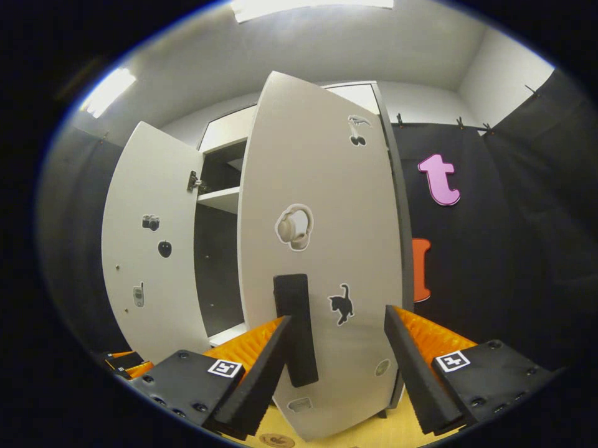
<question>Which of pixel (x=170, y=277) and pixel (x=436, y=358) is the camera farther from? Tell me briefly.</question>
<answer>Pixel (x=170, y=277) is further away.</answer>
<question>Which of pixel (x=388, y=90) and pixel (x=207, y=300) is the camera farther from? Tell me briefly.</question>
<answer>Pixel (x=388, y=90) is further away.</answer>
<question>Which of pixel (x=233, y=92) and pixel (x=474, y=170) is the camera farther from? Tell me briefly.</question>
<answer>Pixel (x=233, y=92) is further away.</answer>
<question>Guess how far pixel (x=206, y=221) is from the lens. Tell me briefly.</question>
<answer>58.5 centimetres or so.</answer>
